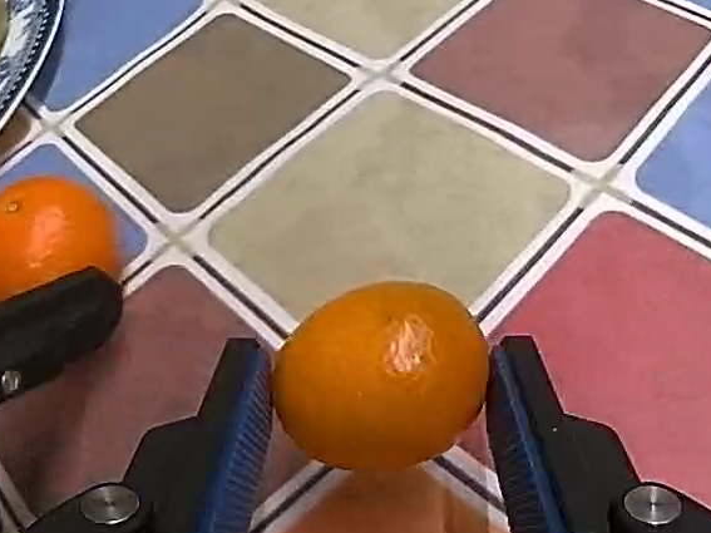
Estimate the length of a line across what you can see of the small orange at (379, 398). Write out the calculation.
Actual size ≈ 2.9 cm
Opposite edges: (379, 284), (379, 469)
Apparent size = 469 - 284 = 185 px
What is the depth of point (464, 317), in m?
0.12
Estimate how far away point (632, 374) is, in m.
0.15
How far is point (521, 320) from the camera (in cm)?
16.2
